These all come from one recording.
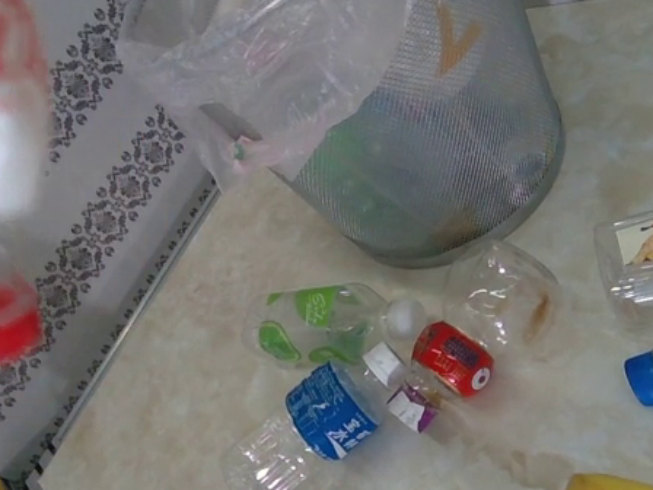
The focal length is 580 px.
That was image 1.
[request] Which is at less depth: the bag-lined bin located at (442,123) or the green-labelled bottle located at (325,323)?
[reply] The bag-lined bin.
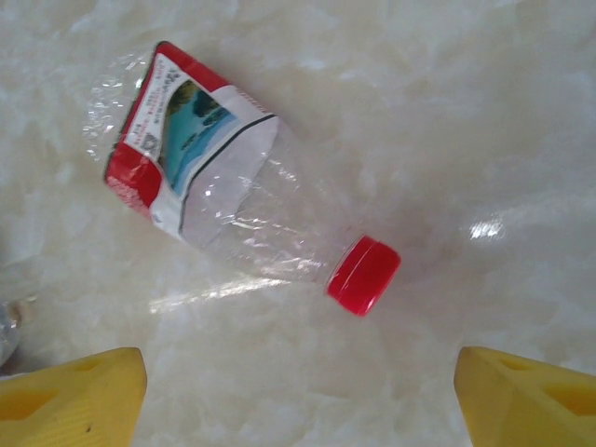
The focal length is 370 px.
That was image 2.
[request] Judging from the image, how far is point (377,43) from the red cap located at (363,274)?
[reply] About 11.1 cm.
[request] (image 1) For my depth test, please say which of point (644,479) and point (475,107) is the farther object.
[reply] Point (475,107).
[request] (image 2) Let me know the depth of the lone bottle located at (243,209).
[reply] About 17.9 cm.
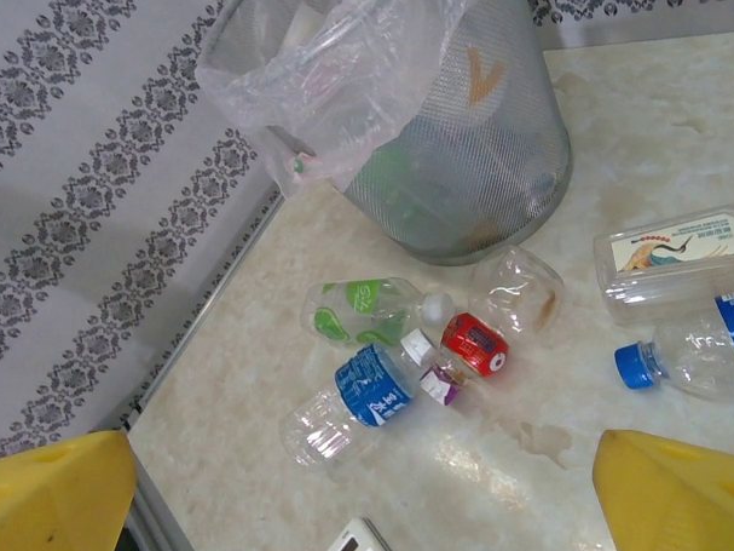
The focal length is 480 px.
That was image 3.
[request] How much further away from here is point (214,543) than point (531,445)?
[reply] About 12.3 cm.
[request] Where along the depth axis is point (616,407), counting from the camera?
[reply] About 34.7 cm.
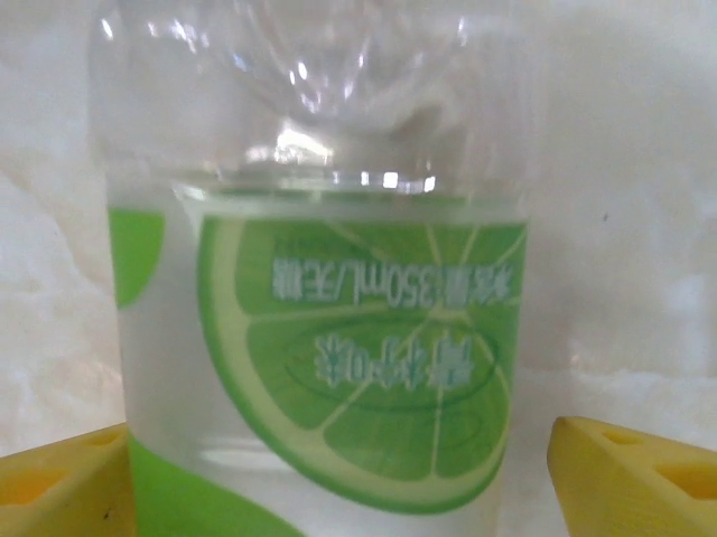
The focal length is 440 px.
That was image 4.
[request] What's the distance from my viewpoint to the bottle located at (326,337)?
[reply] About 5.6 cm.
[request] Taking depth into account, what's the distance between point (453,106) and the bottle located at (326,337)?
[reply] About 6.4 cm.
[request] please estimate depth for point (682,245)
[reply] About 9.9 cm.
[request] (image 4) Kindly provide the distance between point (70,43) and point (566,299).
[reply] About 12.7 cm.
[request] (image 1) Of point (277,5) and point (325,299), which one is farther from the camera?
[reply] Point (325,299).
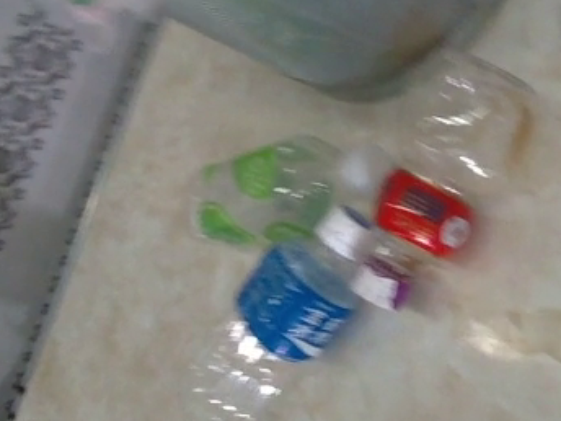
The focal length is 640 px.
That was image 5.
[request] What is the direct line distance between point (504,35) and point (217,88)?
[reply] About 29.2 cm.
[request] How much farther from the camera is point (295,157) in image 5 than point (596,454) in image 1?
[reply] 5.8 cm.
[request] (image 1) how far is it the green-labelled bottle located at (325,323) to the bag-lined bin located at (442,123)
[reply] About 17.7 cm.
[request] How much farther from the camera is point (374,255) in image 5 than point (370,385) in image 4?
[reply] 30.2 cm.
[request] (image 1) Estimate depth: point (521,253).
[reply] About 40.5 cm.
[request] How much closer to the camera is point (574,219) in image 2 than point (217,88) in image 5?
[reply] 44.3 cm.
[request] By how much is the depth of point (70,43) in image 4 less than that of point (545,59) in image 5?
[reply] 25.6 cm.
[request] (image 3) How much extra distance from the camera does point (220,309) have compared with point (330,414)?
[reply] About 22.7 cm.
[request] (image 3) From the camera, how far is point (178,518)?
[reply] About 53.6 cm.
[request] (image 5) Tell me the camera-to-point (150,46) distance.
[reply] About 73.2 cm.
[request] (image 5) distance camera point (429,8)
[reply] About 36.7 cm.
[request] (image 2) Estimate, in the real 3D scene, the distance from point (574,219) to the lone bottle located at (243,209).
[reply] About 14.7 cm.
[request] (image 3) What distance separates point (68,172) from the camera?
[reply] About 63.5 cm.
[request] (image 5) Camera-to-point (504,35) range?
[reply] About 37.9 cm.
